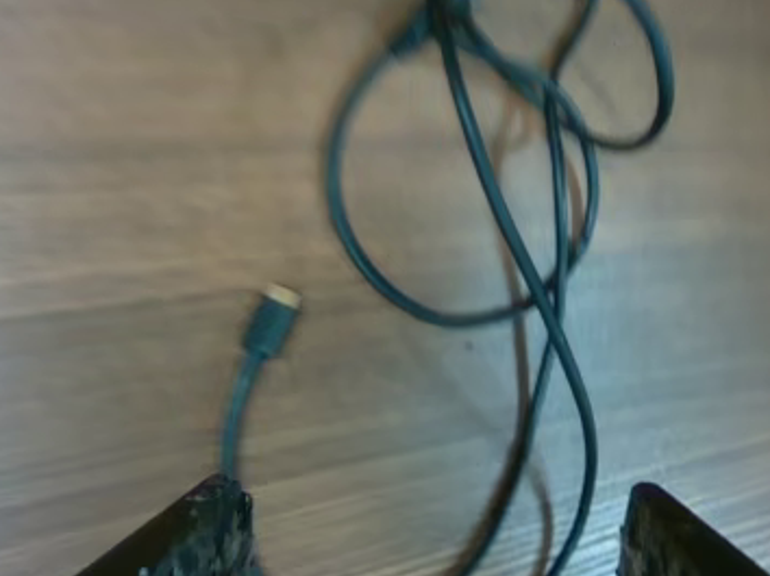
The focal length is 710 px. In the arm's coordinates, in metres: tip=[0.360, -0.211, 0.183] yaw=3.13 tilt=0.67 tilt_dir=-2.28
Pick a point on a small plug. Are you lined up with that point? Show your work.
Small plug: pixel (279, 305)
Where the gripper would land, going straight down: (206, 368)
Offset right in the picture ~ 0.026 m
Offset up in the picture ~ 0.024 m
Picture right, in the arm's axes = (cos(yaw), sin(yaw)) = (cos(3.13), sin(3.13)) = (-1.000, 0.012)
Picture up, in the arm's axes = (-sin(yaw), cos(yaw)) = (-0.012, -1.000)
Move = offset right * picture right + offset up * picture up = 0.026 * (-1.000, 0.012) + 0.024 * (-0.012, -1.000) = (-0.026, -0.024) m
Target = tip + move = (0.360, -0.211) + (-0.026, -0.024) = (0.334, -0.235) m
Distance to move = sqrt((-0.026)**2 + (-0.024)**2) = 0.035 m
Lined up (within 0.02 m)? 0.035 >= 0.02, so no
